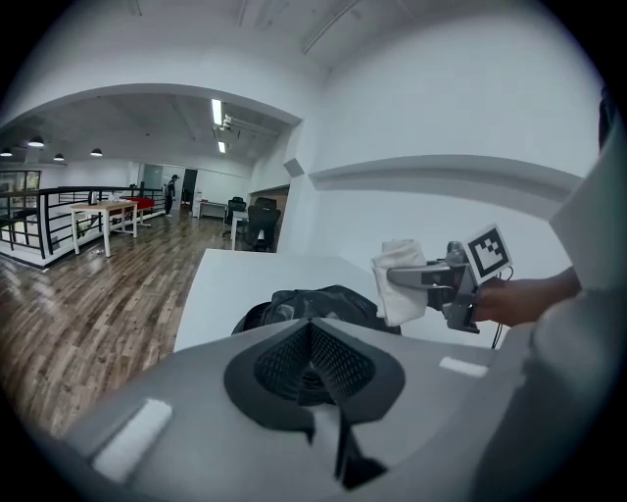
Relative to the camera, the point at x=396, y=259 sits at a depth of 0.23 metres.
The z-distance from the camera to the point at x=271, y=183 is 3.02 metres.
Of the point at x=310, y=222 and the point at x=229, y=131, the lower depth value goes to the point at x=310, y=222.
